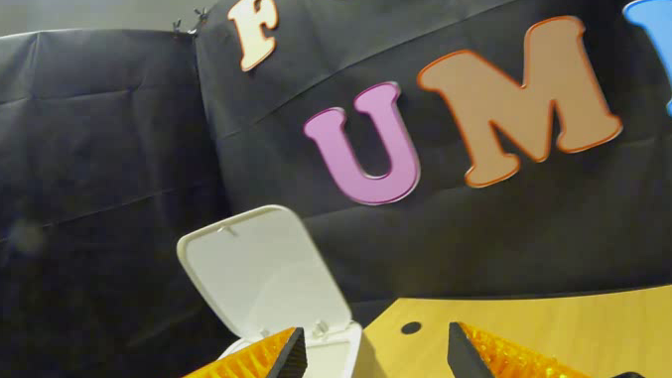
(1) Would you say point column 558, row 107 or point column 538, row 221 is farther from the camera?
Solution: point column 538, row 221
